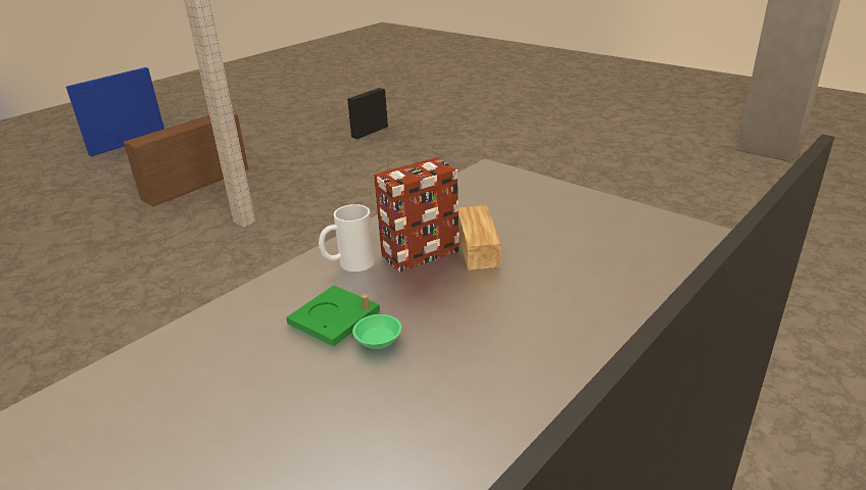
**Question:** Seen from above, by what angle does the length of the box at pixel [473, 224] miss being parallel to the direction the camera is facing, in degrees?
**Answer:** 4

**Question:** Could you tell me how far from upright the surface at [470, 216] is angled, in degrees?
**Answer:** 90

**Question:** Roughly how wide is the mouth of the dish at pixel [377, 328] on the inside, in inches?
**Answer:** 2.7

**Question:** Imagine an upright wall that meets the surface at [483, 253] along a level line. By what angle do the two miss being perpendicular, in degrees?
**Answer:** 90

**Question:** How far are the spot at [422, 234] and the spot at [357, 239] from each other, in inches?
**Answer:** 4.6

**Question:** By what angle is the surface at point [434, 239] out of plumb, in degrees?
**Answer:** 0

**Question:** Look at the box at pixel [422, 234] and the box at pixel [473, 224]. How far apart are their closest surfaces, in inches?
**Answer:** 0.3

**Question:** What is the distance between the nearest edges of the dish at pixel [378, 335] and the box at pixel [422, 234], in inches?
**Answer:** 6.0

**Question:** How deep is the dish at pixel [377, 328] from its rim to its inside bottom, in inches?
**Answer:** 0.6

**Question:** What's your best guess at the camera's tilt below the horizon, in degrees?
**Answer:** 30

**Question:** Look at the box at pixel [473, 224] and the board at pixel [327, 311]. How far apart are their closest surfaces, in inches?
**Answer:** 7.6

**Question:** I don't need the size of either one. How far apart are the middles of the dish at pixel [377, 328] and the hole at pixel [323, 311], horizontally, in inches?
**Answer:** 4.3

